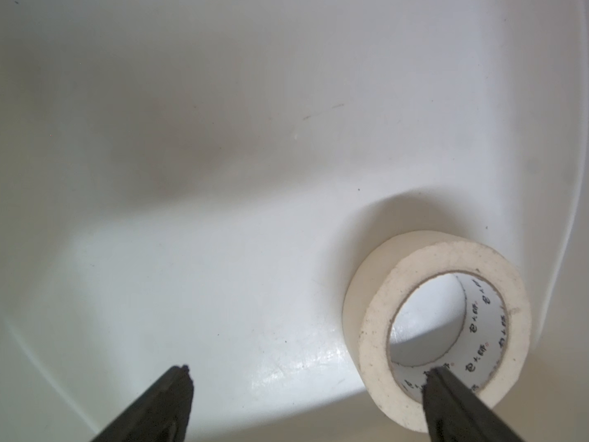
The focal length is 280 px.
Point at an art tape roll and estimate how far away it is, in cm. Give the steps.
Location: (484, 358)
Edge pixels: (352, 357), (524, 290)
Size in the image = √((524 − 352)² + (357 − 290)²) = 185 px
True size ≈ 11.3 cm
Distance from the camera = focal length × true size / size in the image = 280 × 11.3 / 185 = 17.1 cm
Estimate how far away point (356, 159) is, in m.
0.177
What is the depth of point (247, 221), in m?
0.174
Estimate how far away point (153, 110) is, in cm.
16.0
